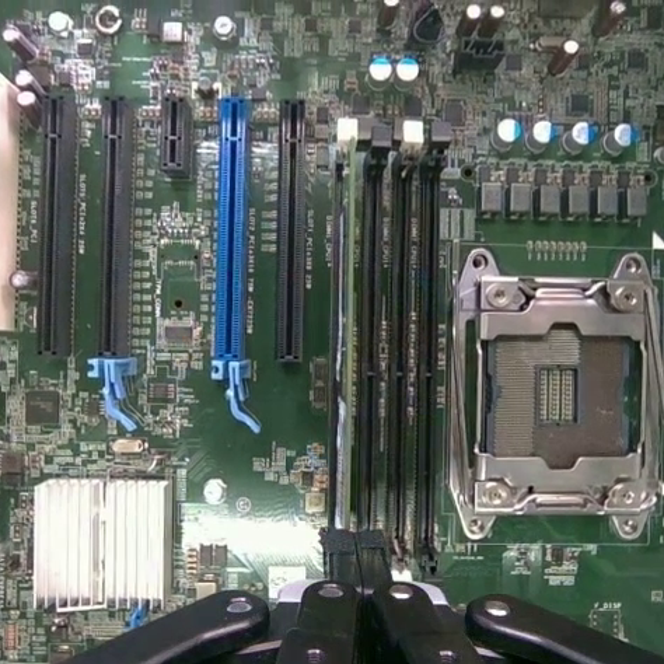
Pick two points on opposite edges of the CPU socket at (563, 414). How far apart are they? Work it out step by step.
Real size ≈ 8.3 cm
Edges: (563, 278), (563, 513)
Size in the image = 513 − 278 = 235 px
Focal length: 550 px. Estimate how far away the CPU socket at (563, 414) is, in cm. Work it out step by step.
Depth = focal length × real size / size in the image = 550 × 8.3 / 235 = 19.4 cm
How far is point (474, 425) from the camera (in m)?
0.20
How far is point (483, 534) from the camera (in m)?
0.20
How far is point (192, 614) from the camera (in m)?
0.09
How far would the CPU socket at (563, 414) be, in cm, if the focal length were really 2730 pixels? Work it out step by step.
Depth = focal length × real size / size in the image = 2730 × 8.3 / 235 = 96.4 cm
